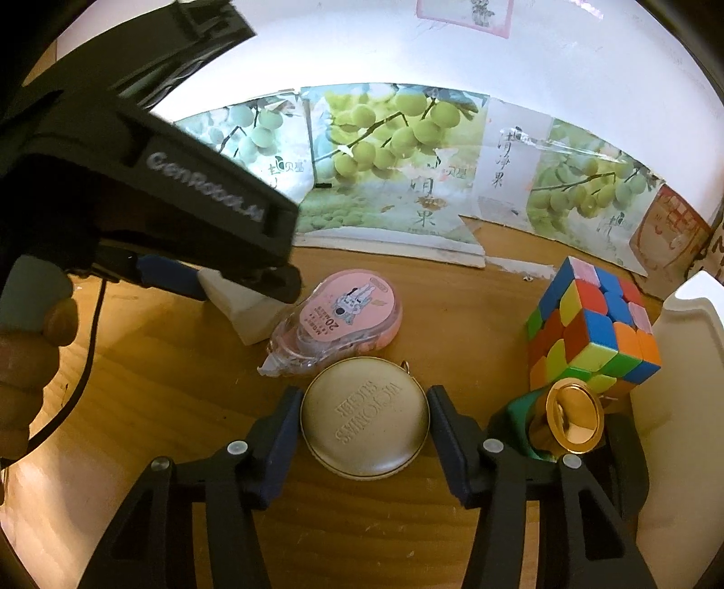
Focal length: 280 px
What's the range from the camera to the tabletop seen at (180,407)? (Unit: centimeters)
12.1 centimeters
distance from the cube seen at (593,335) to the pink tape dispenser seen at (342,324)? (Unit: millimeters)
112 millimeters
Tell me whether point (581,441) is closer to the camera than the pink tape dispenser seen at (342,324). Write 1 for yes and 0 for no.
1
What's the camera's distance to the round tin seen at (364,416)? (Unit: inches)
4.0 inches
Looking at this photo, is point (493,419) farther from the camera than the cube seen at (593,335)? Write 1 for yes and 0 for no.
1
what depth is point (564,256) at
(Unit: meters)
0.195 meters
